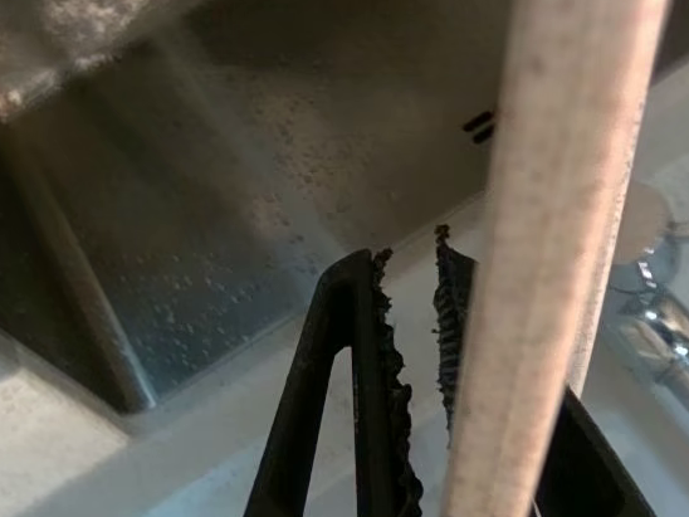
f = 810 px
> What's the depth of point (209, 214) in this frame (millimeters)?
about 434 millimeters
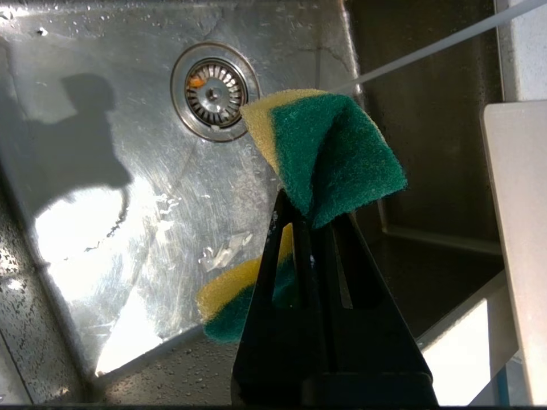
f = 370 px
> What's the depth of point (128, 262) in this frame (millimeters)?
about 403 millimeters
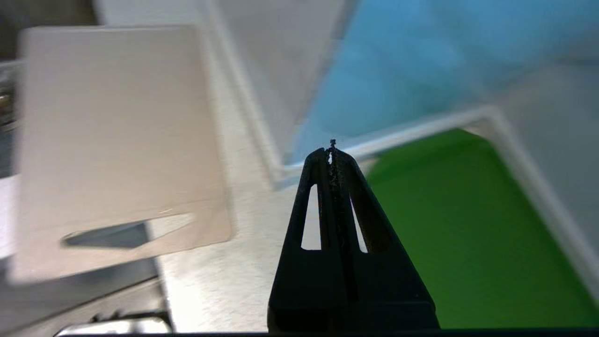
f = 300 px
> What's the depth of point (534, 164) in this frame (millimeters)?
about 538 millimeters
